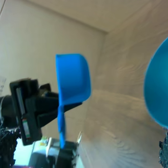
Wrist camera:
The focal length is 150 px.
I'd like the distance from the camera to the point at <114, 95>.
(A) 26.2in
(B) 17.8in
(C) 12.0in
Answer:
(A) 26.2in
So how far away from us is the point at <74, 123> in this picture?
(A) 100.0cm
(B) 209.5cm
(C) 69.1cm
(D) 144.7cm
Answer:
(A) 100.0cm
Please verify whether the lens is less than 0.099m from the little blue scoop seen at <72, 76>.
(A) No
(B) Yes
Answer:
(A) No
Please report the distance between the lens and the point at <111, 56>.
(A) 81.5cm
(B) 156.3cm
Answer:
(A) 81.5cm
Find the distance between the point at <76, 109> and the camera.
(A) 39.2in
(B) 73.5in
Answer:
(A) 39.2in
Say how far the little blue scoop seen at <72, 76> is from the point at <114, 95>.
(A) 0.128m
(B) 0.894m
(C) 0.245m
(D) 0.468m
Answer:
(D) 0.468m
